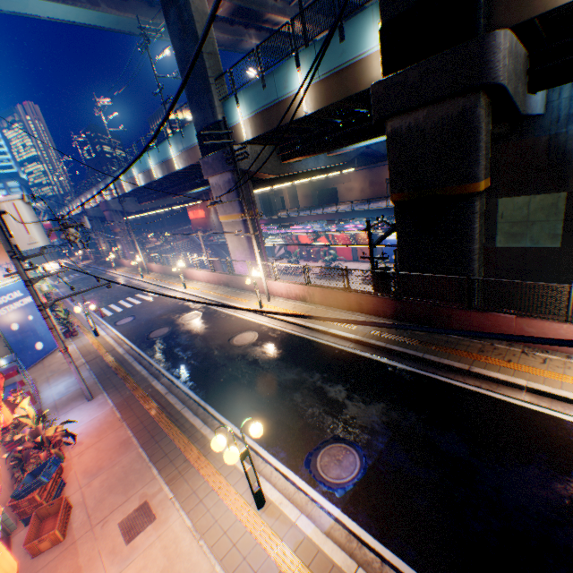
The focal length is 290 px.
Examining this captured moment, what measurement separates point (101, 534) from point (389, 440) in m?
7.03

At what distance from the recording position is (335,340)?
40.2ft

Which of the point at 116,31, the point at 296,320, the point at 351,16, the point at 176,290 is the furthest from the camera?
the point at 351,16

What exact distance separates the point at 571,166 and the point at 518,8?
1042 centimetres

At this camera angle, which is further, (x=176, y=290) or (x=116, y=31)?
(x=116, y=31)

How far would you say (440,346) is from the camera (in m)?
10.1

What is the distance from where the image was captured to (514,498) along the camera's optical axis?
566 cm

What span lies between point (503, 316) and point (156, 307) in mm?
20762

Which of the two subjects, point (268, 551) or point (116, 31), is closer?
point (268, 551)

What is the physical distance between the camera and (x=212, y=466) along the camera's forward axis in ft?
24.5

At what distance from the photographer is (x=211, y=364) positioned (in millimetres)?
12477

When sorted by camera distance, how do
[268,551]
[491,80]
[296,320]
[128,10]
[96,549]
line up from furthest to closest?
[128,10]
[296,320]
[491,80]
[96,549]
[268,551]

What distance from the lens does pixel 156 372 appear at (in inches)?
503

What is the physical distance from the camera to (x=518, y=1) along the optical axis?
8.17 meters

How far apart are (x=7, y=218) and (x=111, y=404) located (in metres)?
7.16

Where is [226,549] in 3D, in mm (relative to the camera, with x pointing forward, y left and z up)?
(5664, 1195, -5195)

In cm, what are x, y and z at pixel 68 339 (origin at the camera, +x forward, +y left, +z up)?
(1831, 1393, -340)

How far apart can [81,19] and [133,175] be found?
13.1m

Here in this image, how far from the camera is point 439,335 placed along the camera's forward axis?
10.8 metres

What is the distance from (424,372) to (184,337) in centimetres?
1188

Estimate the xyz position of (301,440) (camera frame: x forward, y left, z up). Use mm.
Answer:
(7938, -409, -4254)

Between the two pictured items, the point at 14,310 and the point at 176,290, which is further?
the point at 176,290

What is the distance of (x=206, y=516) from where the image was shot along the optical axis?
249 inches
